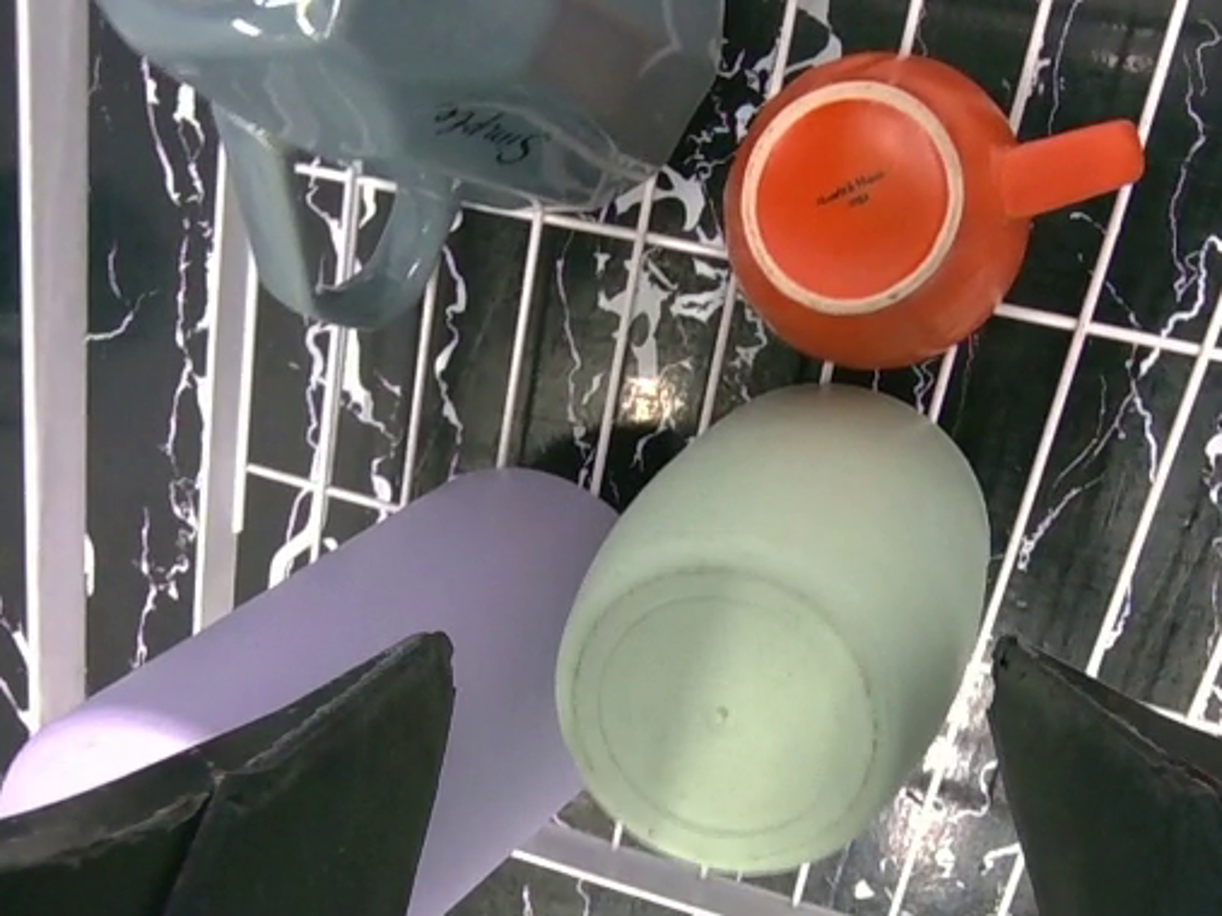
Query: Measuring in pixels up from the bottom edge of the photo, is the pale green cup at a greater height than the orange mug?
Result: no
Query: After a horizontal flip (left swapped with right), which half of the image would the orange mug be in, right or left?
Result: left
Query: Which way should the wrist camera pan, right or left, to push the orange mug out of the image soonest?
Result: left
Query: If you slide a card upward over the picture from the bottom, which of the orange mug or the pale green cup disappears sooner?
Result: the pale green cup
